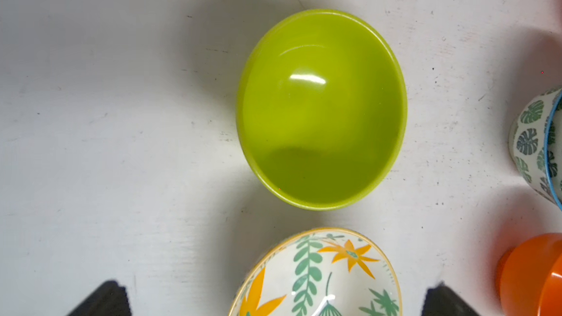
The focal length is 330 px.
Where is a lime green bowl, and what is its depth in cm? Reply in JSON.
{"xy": [322, 86], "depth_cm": 23.9}
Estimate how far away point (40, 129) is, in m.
0.200
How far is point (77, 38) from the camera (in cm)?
20.5
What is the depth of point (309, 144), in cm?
24.2
